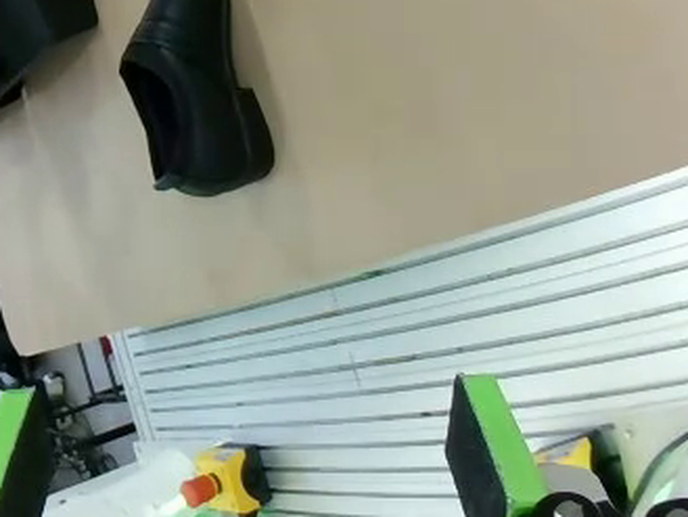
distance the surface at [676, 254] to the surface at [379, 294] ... 31.2 centimetres
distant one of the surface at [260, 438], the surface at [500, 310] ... the surface at [260, 438]
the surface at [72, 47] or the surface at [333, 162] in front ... the surface at [333, 162]
